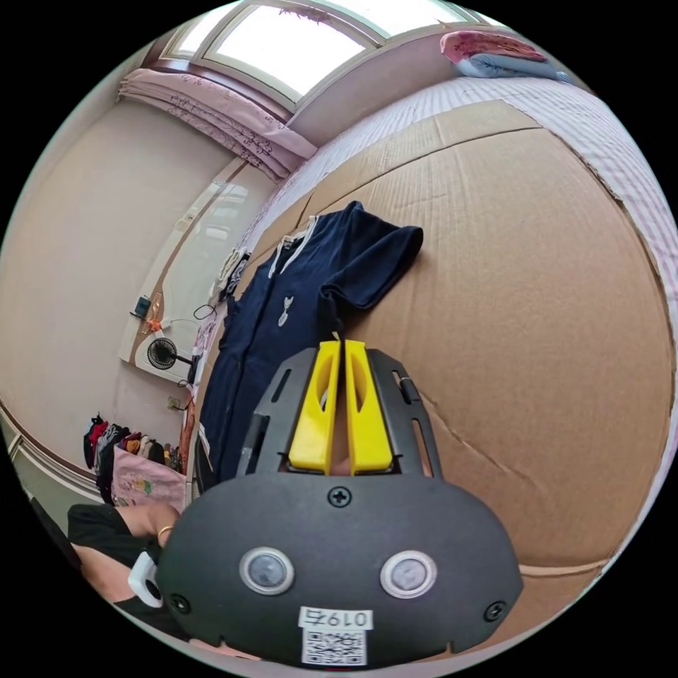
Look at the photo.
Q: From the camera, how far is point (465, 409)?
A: Somewhere near 12.1 cm.
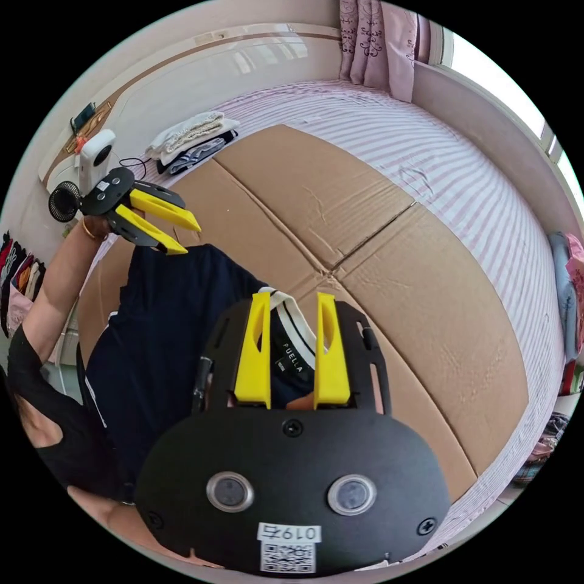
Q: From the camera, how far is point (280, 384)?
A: Somewhere near 23.0 cm.
